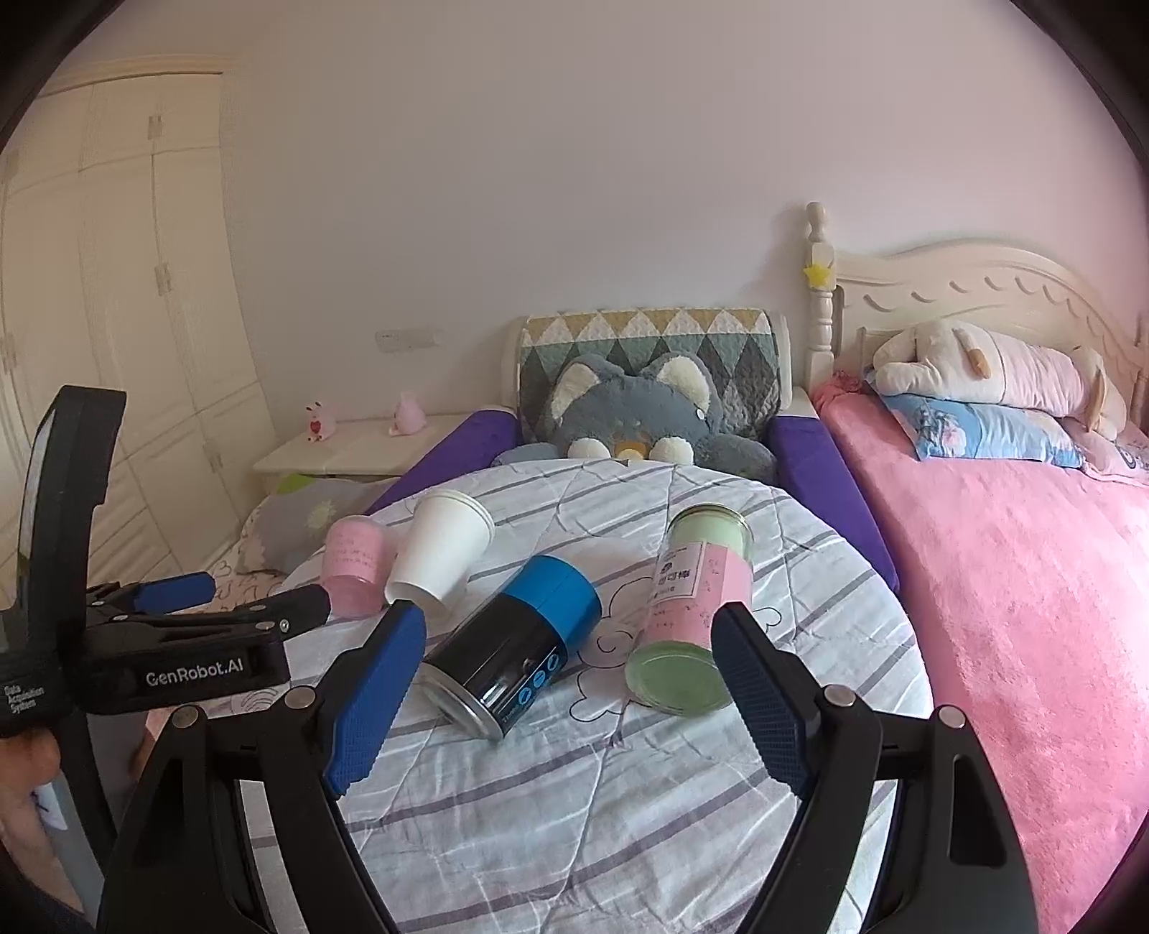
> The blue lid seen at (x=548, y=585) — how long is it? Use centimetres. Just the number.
5.9
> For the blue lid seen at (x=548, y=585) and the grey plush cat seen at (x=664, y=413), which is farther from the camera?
grey plush cat
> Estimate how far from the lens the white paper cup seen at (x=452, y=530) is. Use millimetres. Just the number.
336
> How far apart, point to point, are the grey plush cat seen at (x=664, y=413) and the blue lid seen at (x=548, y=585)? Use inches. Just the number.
28.7
